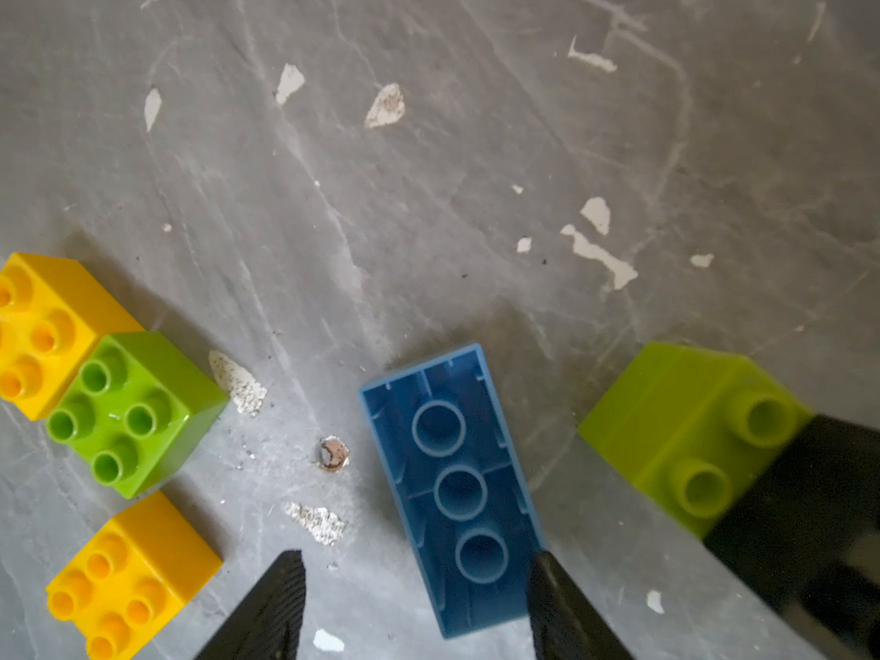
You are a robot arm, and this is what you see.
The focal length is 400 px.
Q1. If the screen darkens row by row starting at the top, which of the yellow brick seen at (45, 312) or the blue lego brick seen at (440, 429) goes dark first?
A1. the yellow brick

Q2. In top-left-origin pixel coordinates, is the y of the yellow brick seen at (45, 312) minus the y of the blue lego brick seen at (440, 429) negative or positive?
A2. negative

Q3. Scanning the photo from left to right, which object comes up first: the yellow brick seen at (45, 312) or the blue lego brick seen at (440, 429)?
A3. the yellow brick

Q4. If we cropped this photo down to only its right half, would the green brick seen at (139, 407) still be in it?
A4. no

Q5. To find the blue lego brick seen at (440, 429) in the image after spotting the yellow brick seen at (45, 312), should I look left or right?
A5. right

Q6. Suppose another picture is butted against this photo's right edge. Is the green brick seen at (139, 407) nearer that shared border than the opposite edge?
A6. no

